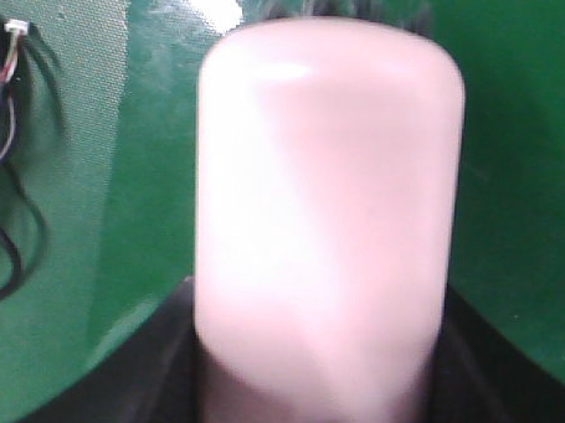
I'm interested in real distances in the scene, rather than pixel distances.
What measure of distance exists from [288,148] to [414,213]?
0.075 feet

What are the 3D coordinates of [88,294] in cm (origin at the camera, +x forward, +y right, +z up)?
(25.5, -7.7, -3.3)

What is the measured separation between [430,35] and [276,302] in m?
0.136

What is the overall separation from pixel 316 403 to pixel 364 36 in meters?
0.058

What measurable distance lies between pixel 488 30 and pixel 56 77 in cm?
15.4

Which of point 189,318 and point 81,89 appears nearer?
point 189,318

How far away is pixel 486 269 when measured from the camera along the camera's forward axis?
0.742 ft

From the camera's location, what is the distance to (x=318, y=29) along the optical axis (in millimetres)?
96

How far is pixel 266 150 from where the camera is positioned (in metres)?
0.095

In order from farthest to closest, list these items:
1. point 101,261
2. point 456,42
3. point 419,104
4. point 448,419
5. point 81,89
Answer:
point 101,261 > point 81,89 > point 456,42 > point 419,104 > point 448,419

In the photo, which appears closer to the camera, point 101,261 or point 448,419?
point 448,419

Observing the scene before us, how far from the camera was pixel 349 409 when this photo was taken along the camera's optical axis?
0.244ft

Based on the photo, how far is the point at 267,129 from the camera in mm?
94

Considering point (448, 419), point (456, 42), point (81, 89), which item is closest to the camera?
point (448, 419)

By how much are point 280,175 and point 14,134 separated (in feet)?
0.536

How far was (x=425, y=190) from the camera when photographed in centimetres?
9.7

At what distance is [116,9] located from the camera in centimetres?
21.5

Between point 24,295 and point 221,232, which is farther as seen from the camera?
point 24,295

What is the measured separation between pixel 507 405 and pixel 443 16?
0.499 feet

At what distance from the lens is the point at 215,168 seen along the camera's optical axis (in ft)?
0.331

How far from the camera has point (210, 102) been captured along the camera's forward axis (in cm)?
10.0

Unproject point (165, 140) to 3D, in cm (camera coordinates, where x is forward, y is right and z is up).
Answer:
(22.8, -4.3, 2.6)

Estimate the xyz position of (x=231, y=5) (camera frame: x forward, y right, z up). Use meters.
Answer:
(0.208, -0.017, 0.071)
